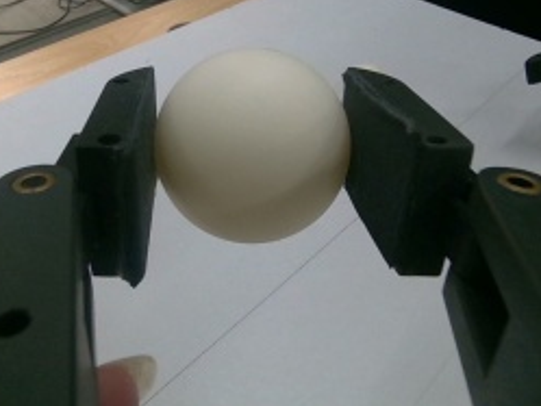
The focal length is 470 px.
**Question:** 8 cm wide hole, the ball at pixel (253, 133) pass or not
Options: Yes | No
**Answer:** Yes

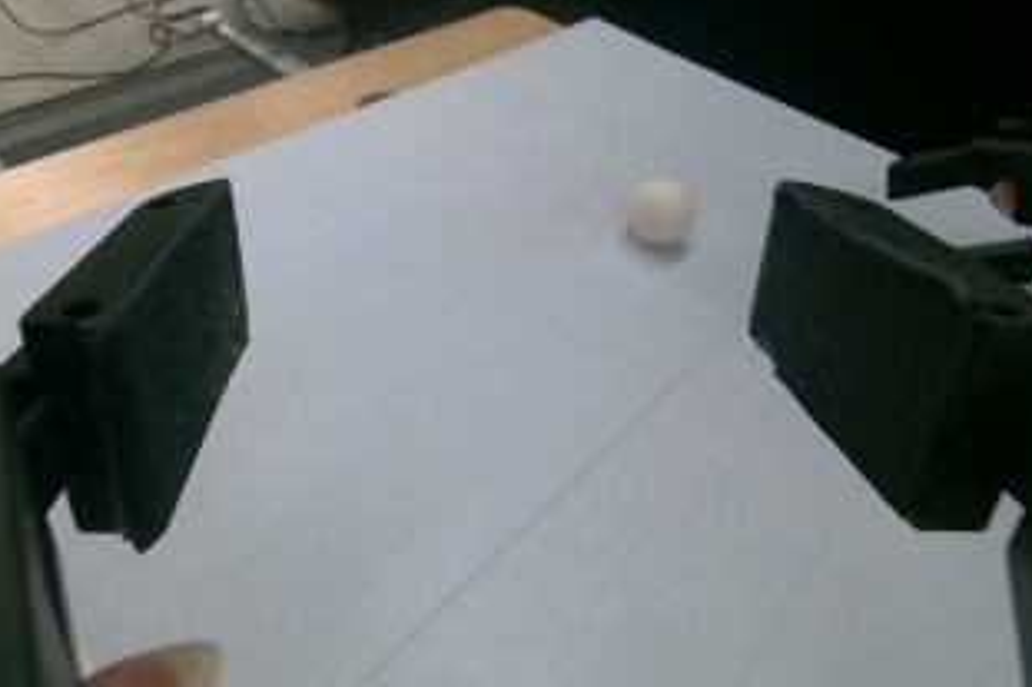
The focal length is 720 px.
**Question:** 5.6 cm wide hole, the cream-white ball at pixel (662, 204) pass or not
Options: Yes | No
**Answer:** Yes

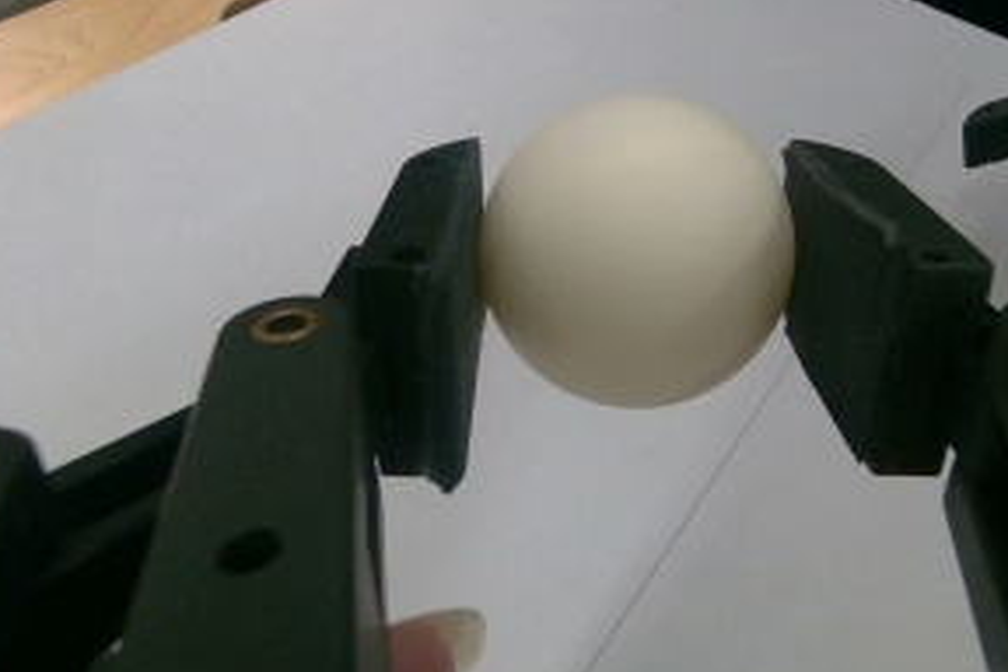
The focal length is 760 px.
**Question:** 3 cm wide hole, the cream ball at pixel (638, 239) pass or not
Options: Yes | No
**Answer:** No

